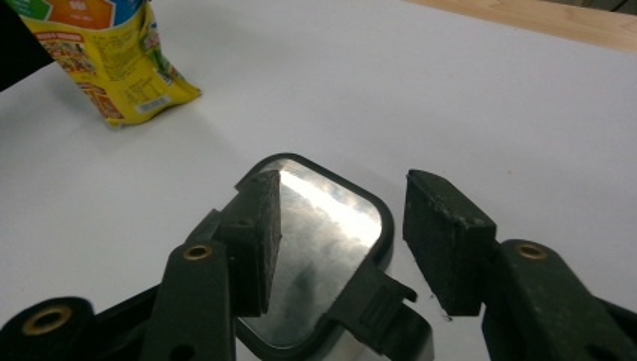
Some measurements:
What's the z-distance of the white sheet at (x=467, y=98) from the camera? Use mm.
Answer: 264 millimetres
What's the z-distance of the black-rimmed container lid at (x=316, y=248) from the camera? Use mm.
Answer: 127 millimetres
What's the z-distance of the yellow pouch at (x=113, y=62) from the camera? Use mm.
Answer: 269 millimetres
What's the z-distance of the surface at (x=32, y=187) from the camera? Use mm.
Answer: 315 millimetres
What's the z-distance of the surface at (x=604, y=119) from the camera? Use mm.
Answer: 226 millimetres
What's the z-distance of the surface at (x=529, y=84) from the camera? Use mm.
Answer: 258 millimetres
